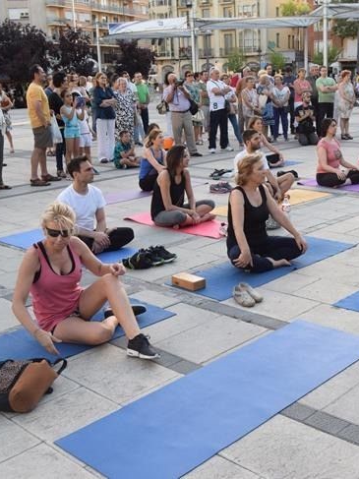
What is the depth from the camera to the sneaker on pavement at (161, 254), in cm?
657.2
